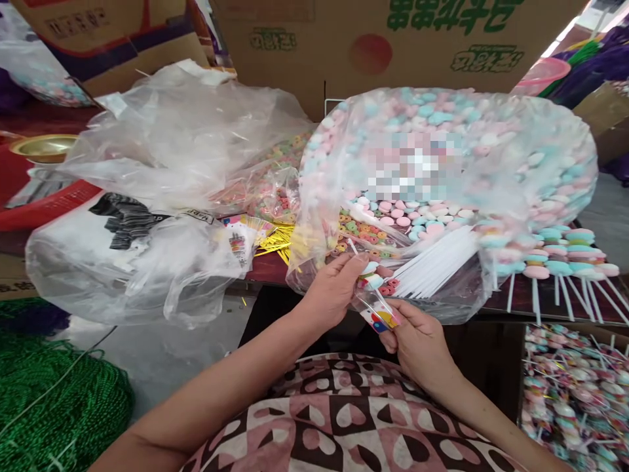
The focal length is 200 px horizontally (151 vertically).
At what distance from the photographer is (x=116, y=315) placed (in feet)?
0.99

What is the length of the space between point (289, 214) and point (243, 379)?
305 millimetres

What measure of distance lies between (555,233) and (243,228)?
1.734ft

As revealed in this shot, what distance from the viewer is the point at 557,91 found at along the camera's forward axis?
1.42 m

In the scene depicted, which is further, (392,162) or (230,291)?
(230,291)

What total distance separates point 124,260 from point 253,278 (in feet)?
0.69

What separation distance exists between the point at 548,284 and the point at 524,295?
0.181ft

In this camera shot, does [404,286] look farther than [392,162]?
No

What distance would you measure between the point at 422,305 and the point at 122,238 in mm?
484

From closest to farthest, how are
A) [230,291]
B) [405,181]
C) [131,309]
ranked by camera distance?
[131,309] < [405,181] < [230,291]

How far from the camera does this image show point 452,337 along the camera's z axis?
0.74 meters

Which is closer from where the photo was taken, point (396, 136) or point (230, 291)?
point (396, 136)

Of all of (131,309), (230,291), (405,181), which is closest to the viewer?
(131,309)

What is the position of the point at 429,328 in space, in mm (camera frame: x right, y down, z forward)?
(126, 133, 218)

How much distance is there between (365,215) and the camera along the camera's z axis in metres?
0.38

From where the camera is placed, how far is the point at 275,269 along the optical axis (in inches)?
13.86

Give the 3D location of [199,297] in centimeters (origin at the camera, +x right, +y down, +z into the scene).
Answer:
(-17.2, 12.2, 31.8)

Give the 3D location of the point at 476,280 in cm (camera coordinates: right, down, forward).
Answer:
(26.6, 9.5, 32.4)

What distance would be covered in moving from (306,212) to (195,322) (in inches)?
10.99

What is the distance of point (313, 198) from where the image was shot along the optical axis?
38.0 centimetres

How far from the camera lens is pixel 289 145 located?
1.508 ft

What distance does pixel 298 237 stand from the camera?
360 mm

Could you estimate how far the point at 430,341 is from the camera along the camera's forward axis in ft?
0.68
